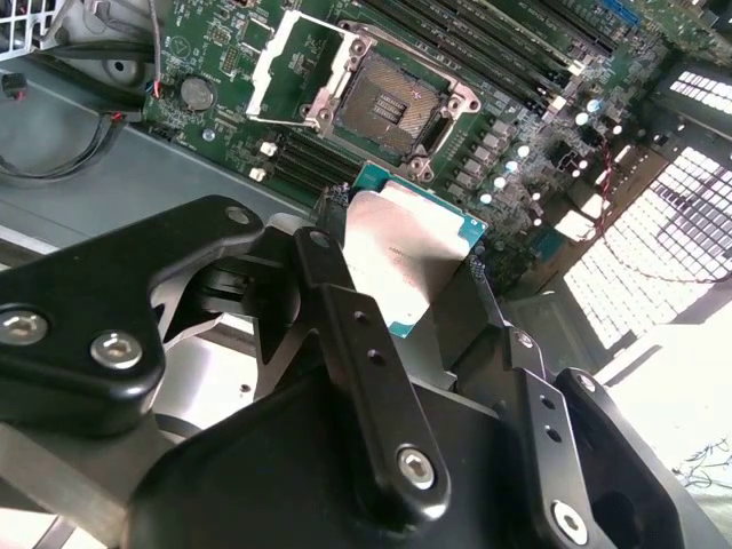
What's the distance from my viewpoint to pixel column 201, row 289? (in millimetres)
101 mm or so.
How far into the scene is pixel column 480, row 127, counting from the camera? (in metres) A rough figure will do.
0.30 m, roughly.
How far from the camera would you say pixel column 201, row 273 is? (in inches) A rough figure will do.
Roughly 4 in.
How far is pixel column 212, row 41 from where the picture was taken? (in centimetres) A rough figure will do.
Roughly 28 cm.
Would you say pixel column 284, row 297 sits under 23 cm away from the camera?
yes
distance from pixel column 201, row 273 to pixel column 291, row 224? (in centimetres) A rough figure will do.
3 cm
